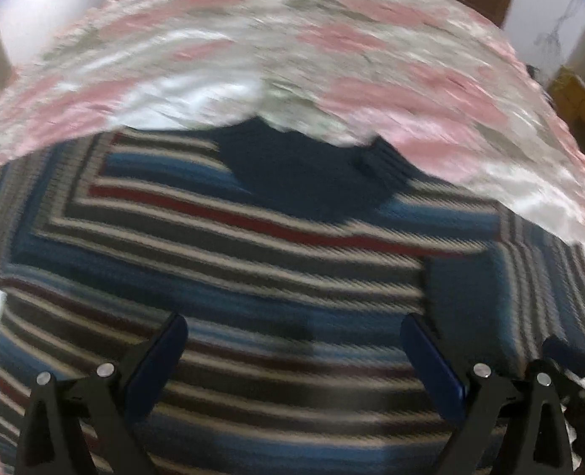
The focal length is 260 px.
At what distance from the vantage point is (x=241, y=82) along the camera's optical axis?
25.4 cm

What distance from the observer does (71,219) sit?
159 mm

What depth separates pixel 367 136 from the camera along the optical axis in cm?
24.6

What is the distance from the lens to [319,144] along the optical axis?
0.23 m

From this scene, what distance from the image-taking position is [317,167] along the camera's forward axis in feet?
0.72

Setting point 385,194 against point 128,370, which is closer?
point 128,370

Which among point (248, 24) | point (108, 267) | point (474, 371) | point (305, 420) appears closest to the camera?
point (474, 371)

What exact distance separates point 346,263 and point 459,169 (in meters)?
0.19

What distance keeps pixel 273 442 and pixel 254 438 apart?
1.2cm

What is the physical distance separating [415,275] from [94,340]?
0.24 m

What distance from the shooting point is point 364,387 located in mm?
142

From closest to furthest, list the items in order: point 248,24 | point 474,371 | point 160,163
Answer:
point 474,371
point 160,163
point 248,24

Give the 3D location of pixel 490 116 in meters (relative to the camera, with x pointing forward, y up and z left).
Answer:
(0.306, 0.209, -0.332)

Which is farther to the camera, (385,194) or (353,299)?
(385,194)

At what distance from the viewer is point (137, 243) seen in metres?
0.17

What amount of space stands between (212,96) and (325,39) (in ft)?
0.85

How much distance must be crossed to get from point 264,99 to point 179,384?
0.883 ft

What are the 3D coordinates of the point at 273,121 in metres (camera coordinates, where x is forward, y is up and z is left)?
(0.239, 0.115, 0.019)

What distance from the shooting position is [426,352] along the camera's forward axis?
85 millimetres

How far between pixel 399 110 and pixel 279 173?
0.18 m

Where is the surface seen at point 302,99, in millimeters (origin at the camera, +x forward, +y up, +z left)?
(258, 153, -11)

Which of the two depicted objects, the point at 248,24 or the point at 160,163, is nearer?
the point at 160,163

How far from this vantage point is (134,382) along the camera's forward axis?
62 millimetres
